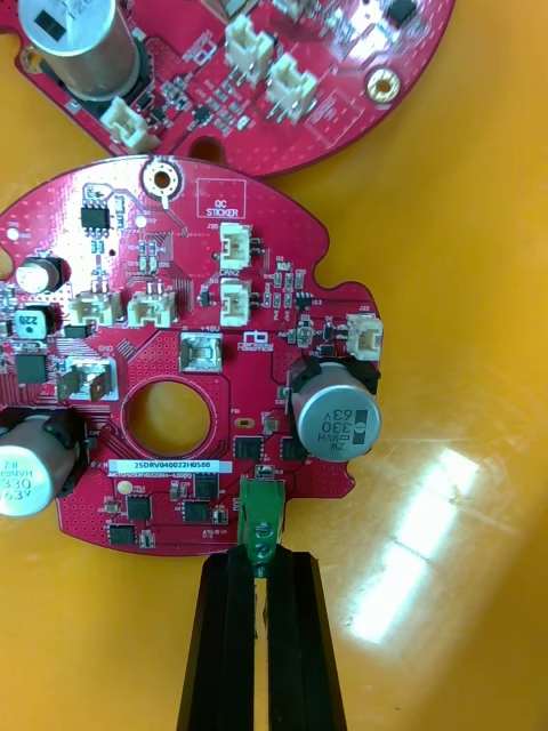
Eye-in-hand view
Depth of the surface at column 520, row 530 from the viewer, in cm?
12.1
depth check: the surface at column 266, row 300 vs the surface at column 364, row 500, which is farther
surface at column 364, row 500
How much distance separates the camera from the surface at column 137, row 235, in cm?
8.5
Give the 3D distance separating the surface at column 520, row 530 and the surface at column 364, row 500. In cm, please.
4.6
